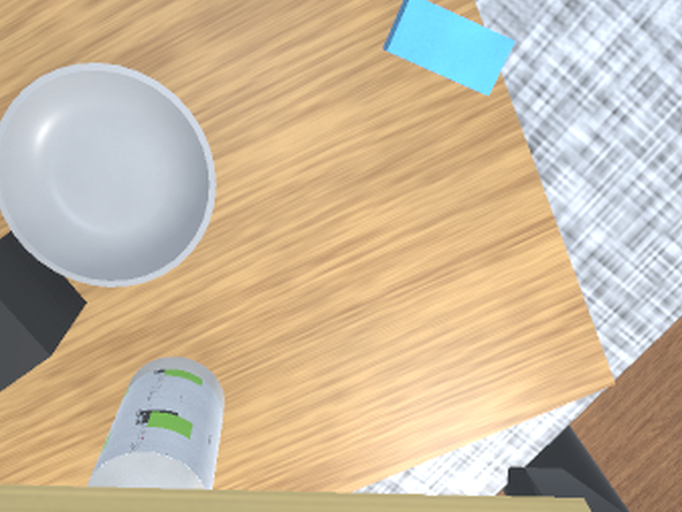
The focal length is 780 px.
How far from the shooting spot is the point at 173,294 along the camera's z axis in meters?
0.38

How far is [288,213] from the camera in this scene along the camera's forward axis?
14.61 inches

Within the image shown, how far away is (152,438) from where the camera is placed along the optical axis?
31.0 centimetres

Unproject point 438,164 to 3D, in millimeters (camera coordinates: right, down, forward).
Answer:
(44, -41, 370)

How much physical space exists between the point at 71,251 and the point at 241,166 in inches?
3.51

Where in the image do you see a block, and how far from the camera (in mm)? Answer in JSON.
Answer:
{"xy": [448, 43], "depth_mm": 337}

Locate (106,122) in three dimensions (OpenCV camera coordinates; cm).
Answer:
(-10.6, -6.0, 34.9)

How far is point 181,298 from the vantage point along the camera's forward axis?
0.38 m

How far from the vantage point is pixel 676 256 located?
39.3cm

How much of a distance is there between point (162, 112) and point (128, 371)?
0.438 ft

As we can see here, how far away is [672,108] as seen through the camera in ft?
1.22

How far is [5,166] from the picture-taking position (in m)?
0.34

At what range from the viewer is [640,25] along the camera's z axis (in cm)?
36.0

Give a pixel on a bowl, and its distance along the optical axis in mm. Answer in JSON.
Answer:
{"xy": [104, 175], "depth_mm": 355}
